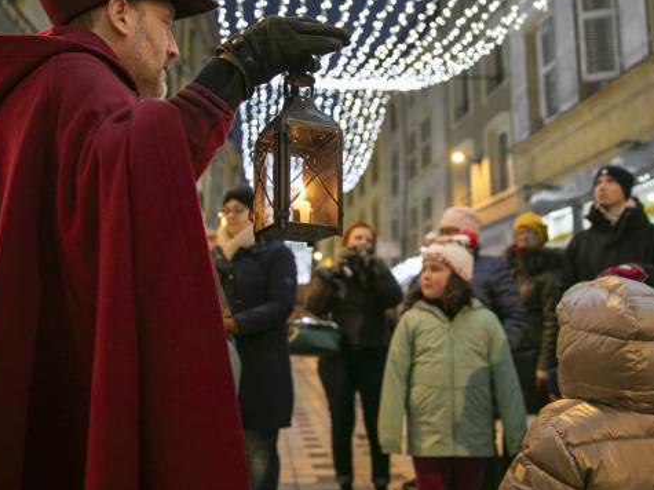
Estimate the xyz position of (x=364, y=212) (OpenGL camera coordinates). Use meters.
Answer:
(2.18, 1.88, -37.99)

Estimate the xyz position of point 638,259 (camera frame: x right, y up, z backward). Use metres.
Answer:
(1.92, -0.09, -3.97)

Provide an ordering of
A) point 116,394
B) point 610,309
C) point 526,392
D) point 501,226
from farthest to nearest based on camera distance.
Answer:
point 501,226, point 526,392, point 610,309, point 116,394

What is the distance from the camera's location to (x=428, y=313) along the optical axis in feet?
11.8

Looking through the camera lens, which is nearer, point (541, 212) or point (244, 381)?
point (244, 381)

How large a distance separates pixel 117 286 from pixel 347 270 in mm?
3706

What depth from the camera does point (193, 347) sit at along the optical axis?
110 centimetres

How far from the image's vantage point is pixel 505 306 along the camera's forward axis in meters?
4.23

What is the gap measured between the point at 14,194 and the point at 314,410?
9196mm

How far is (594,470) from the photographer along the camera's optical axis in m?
1.98

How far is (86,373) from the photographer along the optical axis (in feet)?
3.95

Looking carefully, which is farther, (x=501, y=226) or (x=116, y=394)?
(x=501, y=226)

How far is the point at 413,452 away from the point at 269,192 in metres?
2.09

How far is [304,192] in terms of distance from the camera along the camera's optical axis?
1.69 metres

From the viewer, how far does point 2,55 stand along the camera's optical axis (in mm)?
1356

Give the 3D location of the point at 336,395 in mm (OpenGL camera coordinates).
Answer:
(71, -1079, -4670)

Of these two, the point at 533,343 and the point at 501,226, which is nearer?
the point at 533,343

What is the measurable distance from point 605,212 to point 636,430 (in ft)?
7.88

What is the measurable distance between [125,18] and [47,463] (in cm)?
95

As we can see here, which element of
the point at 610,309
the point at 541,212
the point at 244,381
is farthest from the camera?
the point at 541,212

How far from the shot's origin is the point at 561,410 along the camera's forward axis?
2117mm

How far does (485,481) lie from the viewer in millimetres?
3744

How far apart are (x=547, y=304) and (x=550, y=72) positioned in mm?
10781
